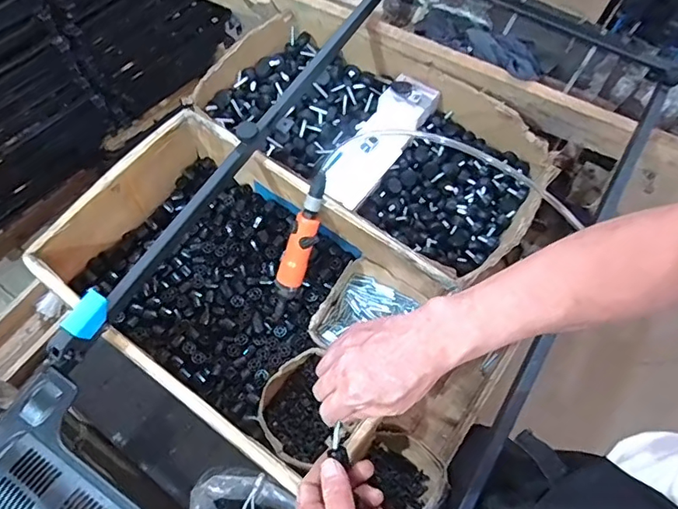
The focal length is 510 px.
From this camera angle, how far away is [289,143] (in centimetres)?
92.8

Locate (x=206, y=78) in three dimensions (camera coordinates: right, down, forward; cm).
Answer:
(-23.6, -31.2, 88.2)

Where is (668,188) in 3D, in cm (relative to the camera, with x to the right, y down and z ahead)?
(58.5, -11.7, 94.5)

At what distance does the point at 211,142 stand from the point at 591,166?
0.756 m

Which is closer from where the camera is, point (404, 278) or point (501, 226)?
point (404, 278)

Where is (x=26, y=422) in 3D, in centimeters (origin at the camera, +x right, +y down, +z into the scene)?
(-35.3, 18.9, 54.8)

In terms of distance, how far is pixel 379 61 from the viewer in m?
0.963

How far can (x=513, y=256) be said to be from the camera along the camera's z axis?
94.9cm

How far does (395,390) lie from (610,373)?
3.282 ft

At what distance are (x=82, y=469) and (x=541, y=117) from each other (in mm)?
888

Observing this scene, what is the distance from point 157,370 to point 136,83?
1.490 m

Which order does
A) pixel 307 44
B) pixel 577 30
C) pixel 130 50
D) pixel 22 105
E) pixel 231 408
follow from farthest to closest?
1. pixel 130 50
2. pixel 22 105
3. pixel 307 44
4. pixel 577 30
5. pixel 231 408

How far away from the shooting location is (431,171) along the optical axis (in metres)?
0.913

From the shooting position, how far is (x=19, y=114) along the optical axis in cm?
153.2

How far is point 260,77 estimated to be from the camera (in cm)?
96.4

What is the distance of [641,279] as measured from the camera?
424 millimetres

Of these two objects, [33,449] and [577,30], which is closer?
[33,449]

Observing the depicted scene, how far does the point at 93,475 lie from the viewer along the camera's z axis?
52.4cm

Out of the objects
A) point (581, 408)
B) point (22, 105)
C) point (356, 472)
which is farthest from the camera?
point (22, 105)

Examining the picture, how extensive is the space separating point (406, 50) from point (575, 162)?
428 mm

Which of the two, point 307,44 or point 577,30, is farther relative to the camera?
point 307,44

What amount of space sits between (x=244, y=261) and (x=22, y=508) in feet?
1.484

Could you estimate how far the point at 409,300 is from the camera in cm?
81.8
